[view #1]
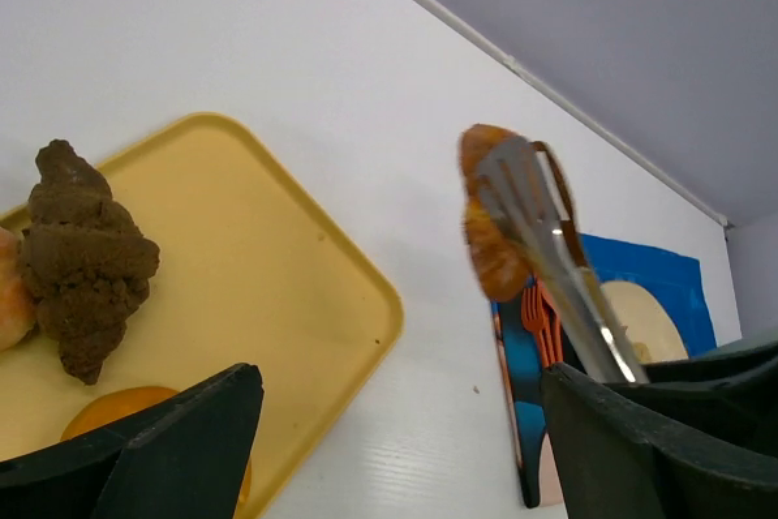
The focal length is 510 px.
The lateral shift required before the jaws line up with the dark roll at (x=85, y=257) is 156 mm to the left.
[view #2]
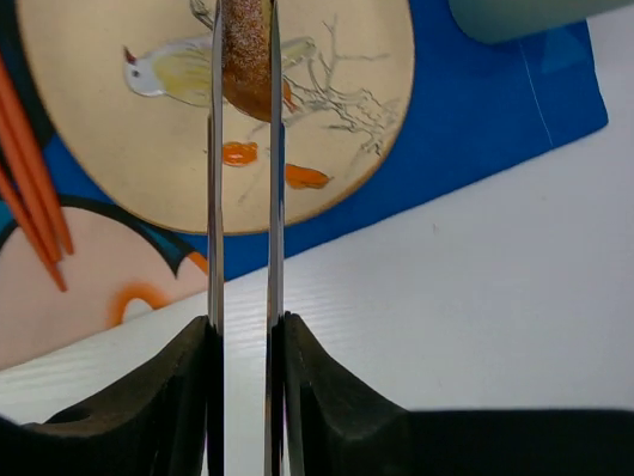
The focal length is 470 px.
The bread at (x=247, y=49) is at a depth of 148 mm.
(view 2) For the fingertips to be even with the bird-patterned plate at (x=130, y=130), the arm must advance 128 mm.
